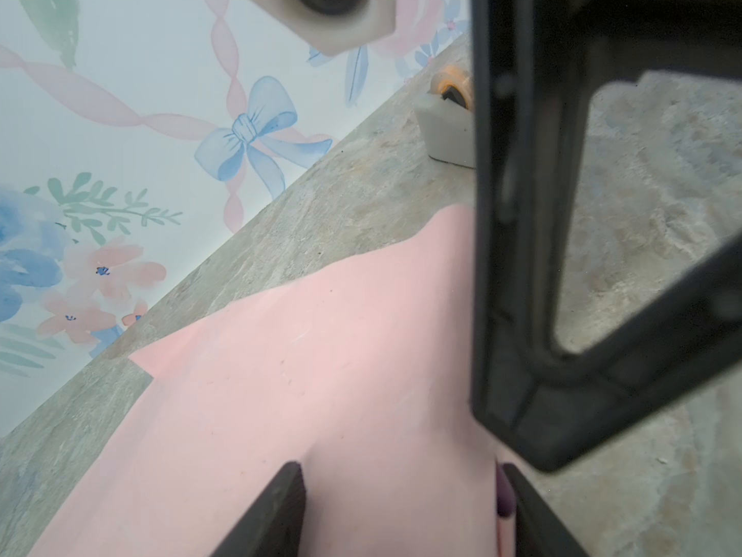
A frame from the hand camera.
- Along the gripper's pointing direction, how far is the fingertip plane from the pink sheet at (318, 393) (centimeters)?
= 1.8
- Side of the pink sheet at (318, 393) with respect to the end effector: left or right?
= left
